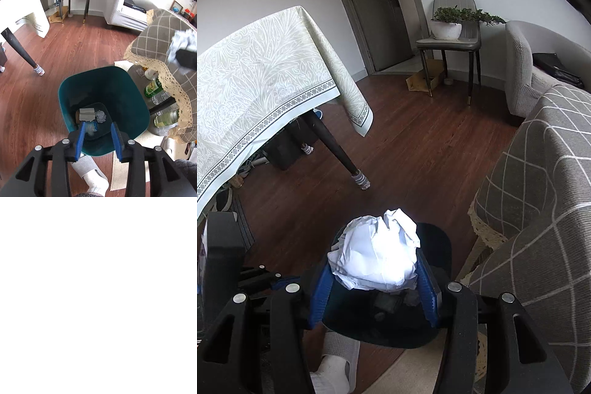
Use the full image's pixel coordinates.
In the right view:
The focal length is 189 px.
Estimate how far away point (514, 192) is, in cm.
15.0
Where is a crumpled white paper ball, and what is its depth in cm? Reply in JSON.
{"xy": [377, 253], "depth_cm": 8.8}
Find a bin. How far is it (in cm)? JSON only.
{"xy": [438, 244], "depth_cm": 31.7}
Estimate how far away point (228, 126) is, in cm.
28.2
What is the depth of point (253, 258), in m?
0.748
